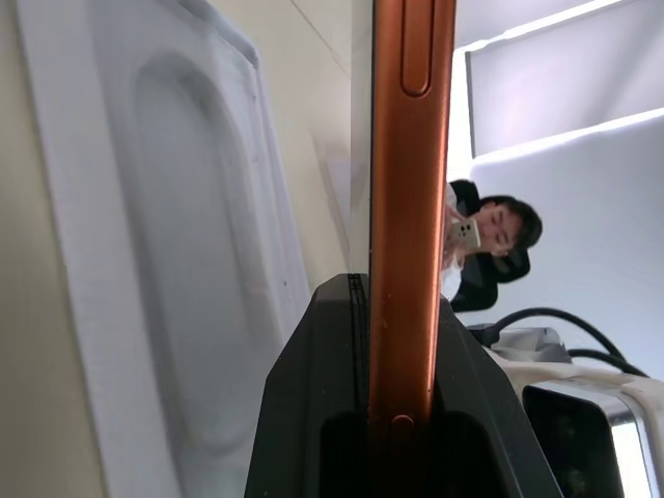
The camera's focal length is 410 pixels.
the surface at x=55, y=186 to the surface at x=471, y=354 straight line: 9.9 centimeters.
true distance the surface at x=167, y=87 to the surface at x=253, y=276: 7.9 centimeters.
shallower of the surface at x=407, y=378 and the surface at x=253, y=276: The surface at x=407, y=378.
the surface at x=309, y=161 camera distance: 27.3 centimeters.
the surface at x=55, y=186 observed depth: 9.6 centimeters.
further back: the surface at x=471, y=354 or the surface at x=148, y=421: The surface at x=148, y=421.
